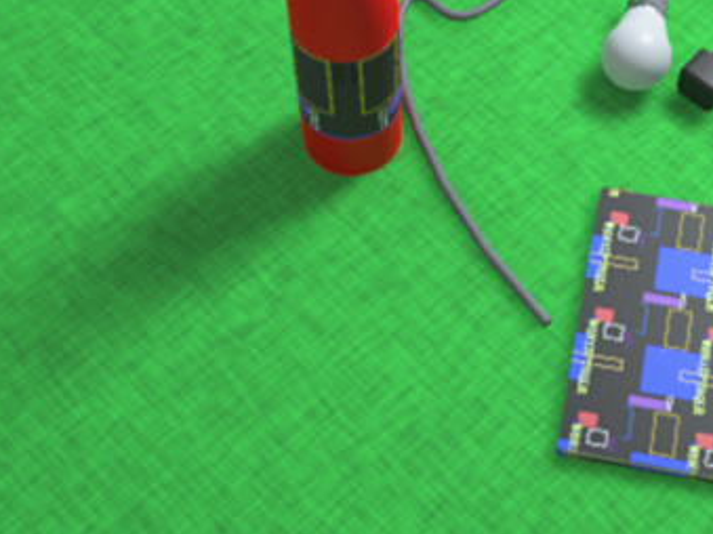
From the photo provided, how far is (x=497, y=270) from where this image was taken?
0.88m

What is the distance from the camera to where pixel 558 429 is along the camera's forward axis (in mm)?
833

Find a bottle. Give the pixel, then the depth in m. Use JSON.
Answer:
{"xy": [343, 24], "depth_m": 0.789}

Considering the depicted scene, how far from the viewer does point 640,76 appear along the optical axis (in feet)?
2.98

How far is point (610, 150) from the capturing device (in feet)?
3.01
